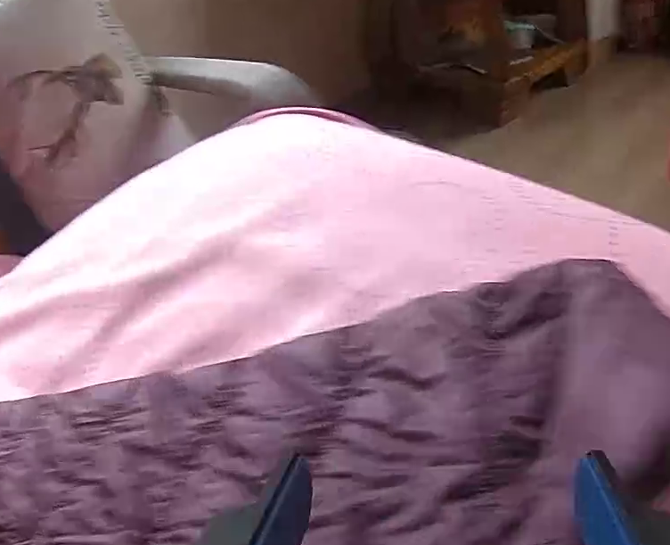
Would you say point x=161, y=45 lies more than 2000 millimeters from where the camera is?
No.
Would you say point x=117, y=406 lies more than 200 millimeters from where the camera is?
Yes.
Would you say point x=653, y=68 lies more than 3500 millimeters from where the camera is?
No.
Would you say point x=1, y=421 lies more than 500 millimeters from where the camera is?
No.
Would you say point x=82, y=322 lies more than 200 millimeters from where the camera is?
Yes.
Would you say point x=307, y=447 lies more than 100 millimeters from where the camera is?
Yes.
